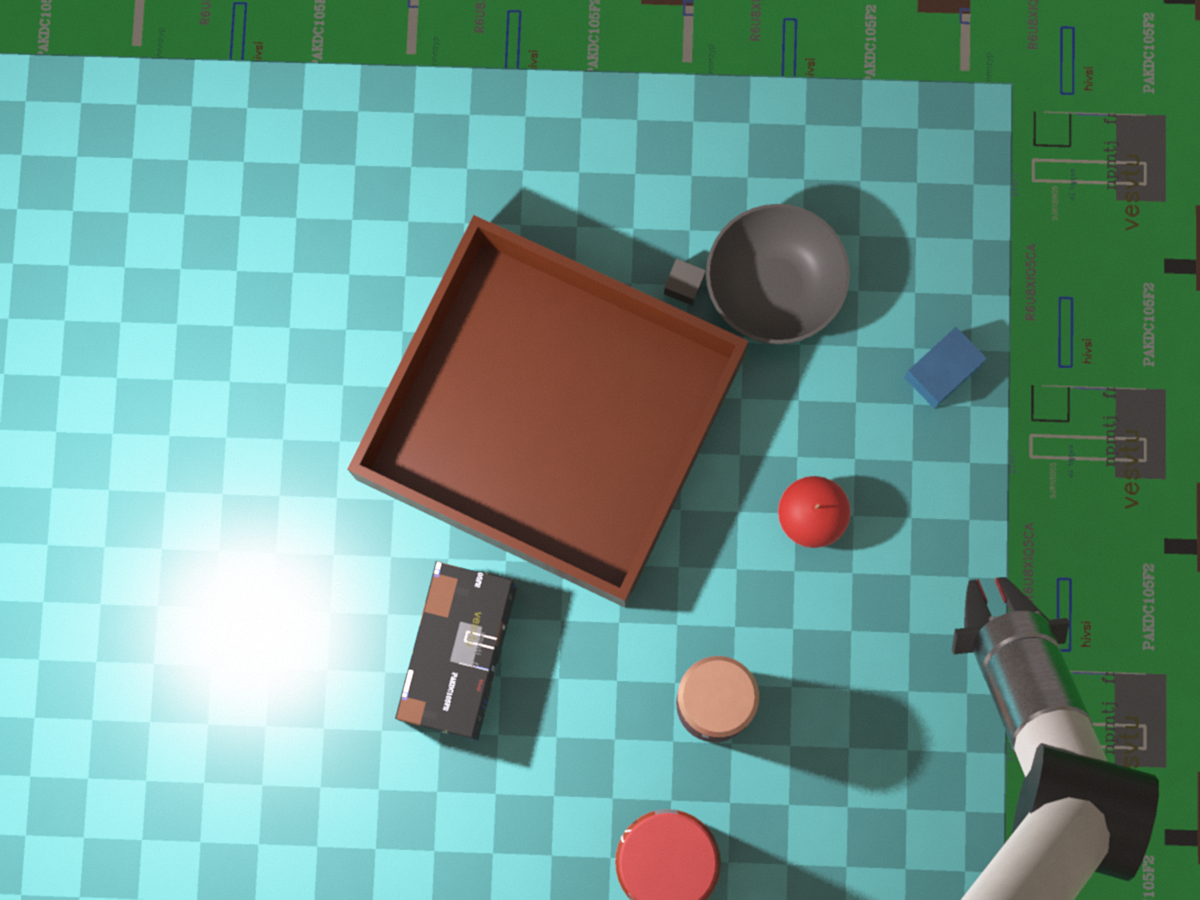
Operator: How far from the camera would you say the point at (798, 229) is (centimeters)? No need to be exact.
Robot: 208
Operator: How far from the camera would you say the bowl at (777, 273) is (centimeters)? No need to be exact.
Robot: 209
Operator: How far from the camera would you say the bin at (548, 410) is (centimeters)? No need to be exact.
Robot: 208
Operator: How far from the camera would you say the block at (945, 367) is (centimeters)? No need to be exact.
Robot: 204
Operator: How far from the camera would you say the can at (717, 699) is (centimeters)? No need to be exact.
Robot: 191
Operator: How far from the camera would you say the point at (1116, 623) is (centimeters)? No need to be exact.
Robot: 298
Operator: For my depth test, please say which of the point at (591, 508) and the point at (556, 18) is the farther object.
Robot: point at (556, 18)
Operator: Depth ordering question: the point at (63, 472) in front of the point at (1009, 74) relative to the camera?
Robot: Yes
